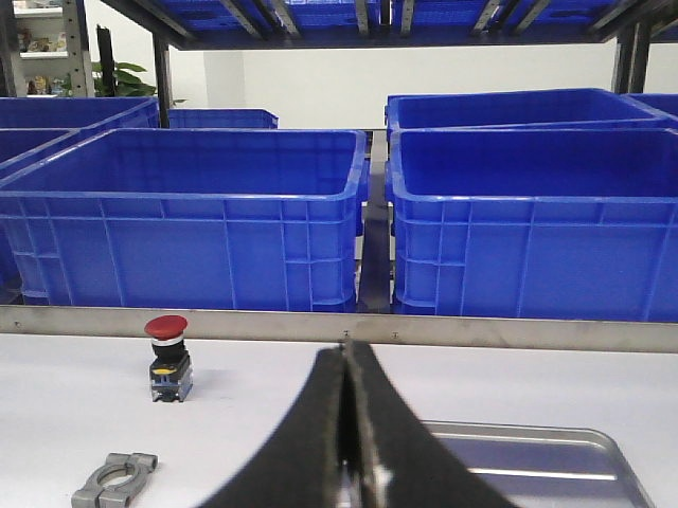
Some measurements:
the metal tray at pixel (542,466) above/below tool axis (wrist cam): 0.23 m down
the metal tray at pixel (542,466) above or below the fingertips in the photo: below
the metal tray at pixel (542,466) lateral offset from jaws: 0.16 m to the right
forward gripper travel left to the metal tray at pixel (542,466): 0.22 m
